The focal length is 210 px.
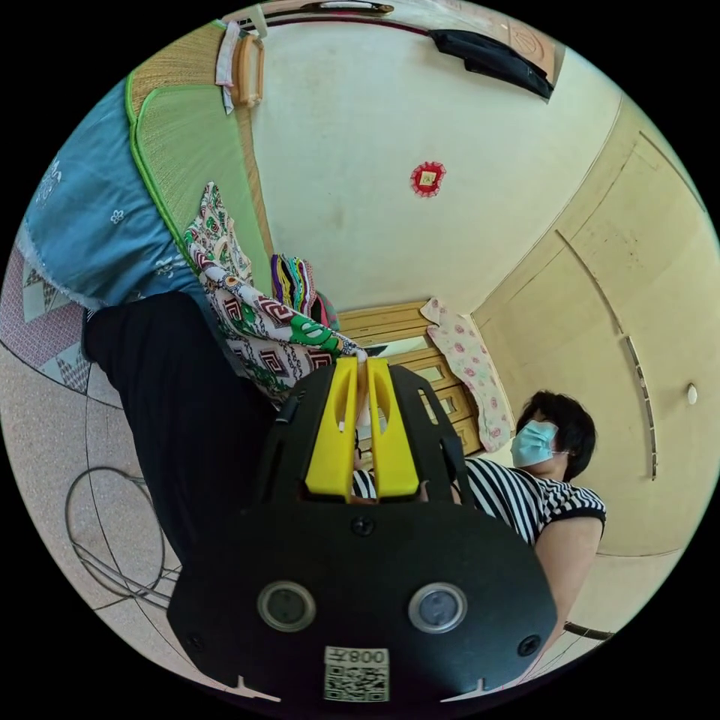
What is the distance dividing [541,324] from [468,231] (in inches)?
77.90

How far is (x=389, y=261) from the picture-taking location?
234.7 cm

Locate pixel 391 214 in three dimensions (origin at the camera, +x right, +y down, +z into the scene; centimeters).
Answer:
(28.4, -150.0, 175.5)

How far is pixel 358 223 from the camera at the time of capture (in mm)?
1782

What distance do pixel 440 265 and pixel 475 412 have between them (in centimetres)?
213.4

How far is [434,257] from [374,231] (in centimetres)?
97.8

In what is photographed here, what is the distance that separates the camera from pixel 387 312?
3075 mm

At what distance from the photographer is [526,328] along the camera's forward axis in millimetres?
2957

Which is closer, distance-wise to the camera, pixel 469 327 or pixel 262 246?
pixel 262 246

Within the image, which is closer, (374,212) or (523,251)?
(374,212)

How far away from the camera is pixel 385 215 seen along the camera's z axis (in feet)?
5.772

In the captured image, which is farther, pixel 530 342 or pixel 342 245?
pixel 530 342

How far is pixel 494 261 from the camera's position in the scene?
269.9cm

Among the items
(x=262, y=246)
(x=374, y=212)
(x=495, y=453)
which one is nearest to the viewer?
(x=262, y=246)

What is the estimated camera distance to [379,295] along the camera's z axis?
2.901 m

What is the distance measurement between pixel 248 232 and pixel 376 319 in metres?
2.243

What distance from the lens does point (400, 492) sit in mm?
62

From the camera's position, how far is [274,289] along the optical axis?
148.8 centimetres

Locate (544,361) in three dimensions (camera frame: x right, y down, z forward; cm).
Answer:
(299.3, -6.9, 270.6)

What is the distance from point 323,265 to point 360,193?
2.861ft

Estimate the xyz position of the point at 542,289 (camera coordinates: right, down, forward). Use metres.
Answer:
(2.926, -1.247, 2.533)

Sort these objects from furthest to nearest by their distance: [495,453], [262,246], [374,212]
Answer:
[495,453] > [374,212] > [262,246]

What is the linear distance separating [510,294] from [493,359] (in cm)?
128.9
